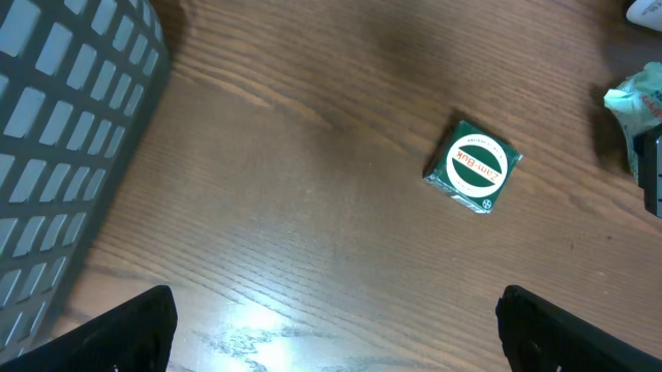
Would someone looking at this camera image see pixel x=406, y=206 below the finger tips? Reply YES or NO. NO.
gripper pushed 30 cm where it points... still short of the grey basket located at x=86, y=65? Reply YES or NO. NO
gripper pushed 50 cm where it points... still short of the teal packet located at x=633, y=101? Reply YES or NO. NO
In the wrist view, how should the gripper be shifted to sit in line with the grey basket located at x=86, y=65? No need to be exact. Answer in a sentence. You point straight at the grey basket located at x=86, y=65 after moving 15 cm to the left and 5 cm up.
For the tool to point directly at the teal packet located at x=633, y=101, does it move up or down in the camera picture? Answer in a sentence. As shown by the wrist cam, the gripper reaches the teal packet located at x=633, y=101 in aim by moving up.
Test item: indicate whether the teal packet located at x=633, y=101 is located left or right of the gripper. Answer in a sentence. The side of the gripper that the teal packet located at x=633, y=101 is on is the right.
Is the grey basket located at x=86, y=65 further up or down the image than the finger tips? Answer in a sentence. In the image, the grey basket located at x=86, y=65 appears further up.
